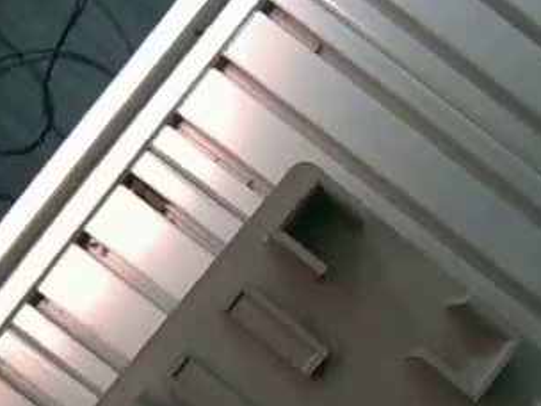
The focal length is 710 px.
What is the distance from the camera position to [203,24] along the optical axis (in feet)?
1.302

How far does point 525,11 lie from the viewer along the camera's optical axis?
1.294ft

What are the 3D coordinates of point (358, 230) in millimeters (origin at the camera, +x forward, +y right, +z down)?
(367, 46, 15)

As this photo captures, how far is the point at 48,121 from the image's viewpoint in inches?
48.67

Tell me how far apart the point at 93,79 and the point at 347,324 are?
3.266 feet

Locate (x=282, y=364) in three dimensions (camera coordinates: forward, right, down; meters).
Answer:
(0.355, 0.006, 0.083)

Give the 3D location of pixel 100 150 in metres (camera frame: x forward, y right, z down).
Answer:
(0.387, -0.091, -0.027)

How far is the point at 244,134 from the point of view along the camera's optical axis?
0.384 m

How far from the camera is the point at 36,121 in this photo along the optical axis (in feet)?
4.059

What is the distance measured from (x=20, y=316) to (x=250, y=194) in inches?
5.36

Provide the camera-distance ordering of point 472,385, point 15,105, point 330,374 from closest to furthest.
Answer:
point 472,385 → point 330,374 → point 15,105

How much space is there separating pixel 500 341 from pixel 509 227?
0.071 metres

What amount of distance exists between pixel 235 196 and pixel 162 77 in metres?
0.076

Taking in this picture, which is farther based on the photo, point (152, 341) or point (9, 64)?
point (9, 64)

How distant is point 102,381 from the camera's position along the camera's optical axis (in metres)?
0.363

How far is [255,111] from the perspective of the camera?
386 mm

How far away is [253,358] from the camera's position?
35.5cm

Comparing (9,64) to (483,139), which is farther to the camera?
(9,64)

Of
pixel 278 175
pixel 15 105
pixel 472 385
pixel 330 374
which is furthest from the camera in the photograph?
pixel 15 105

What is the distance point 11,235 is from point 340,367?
7.28 inches

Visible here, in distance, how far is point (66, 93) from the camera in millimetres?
1248

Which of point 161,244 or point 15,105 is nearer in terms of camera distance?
point 161,244

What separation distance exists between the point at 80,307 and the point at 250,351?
0.303ft
